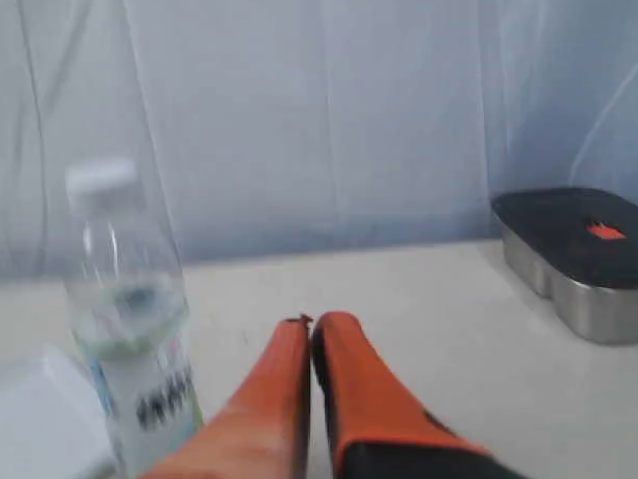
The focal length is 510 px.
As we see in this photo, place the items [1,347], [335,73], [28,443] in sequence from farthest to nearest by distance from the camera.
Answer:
1. [335,73]
2. [1,347]
3. [28,443]

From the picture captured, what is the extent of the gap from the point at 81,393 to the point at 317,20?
49.1cm

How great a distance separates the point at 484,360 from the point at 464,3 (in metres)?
0.431

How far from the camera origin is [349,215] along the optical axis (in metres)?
0.743

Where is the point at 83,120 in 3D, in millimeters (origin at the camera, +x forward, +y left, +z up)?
(684, 314, 159)

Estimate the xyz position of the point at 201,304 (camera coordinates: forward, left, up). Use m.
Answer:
(0.611, 0.138, -0.076)

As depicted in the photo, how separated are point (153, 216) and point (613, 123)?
25.53 inches

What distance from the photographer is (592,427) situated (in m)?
0.389

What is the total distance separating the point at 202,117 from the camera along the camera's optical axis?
68.3 cm

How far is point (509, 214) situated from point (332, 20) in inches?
12.59

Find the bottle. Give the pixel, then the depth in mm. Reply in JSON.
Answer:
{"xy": [130, 322], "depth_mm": 271}

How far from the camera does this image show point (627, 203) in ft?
1.936

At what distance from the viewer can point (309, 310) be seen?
57.4cm

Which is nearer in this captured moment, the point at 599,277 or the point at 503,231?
the point at 599,277

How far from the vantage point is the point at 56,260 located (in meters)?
0.766

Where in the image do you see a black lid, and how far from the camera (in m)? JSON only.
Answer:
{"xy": [577, 257], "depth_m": 0.490}

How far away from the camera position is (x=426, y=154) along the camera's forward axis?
710 mm

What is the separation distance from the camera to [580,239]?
0.522m

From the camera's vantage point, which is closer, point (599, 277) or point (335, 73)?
point (599, 277)
